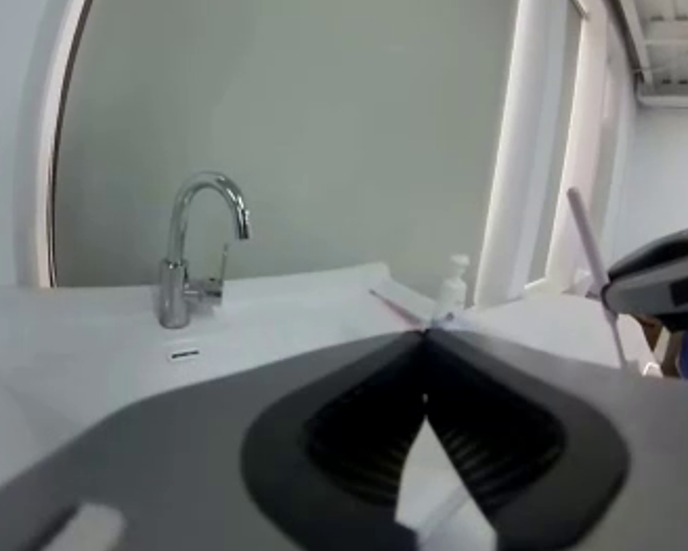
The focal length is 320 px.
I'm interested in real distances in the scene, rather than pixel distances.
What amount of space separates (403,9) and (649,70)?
3.731 m

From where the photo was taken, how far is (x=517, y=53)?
1.096 m

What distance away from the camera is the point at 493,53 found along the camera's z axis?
40.04 inches

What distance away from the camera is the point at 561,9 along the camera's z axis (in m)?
0.960

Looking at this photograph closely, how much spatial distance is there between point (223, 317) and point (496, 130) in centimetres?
130.1

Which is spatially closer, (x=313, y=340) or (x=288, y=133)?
(x=313, y=340)

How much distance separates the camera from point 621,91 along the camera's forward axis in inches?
75.25

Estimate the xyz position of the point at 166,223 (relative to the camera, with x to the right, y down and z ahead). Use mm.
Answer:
(-371, -91, 638)

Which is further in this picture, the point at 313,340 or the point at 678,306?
the point at 313,340

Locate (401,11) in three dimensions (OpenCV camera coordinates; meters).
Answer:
(0.144, -0.783, 0.717)

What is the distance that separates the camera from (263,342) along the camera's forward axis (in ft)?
1.884

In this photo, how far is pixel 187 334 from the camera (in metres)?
0.521

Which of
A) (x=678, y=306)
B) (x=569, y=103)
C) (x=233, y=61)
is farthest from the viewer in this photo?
(x=569, y=103)

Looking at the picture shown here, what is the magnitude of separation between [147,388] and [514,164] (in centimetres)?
150.1

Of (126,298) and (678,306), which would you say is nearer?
(678,306)

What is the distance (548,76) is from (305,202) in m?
1.288

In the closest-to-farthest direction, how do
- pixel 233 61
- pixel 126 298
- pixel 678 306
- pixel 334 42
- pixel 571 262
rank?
pixel 678 306 → pixel 126 298 → pixel 233 61 → pixel 334 42 → pixel 571 262

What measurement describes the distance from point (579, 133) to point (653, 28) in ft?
5.337

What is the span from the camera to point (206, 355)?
51.5cm

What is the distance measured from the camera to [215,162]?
64.3 centimetres

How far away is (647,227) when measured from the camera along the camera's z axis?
268.2 cm

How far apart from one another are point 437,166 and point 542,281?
160.2 centimetres

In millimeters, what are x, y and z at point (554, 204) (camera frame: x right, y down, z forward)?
(1522, -451, 1934)
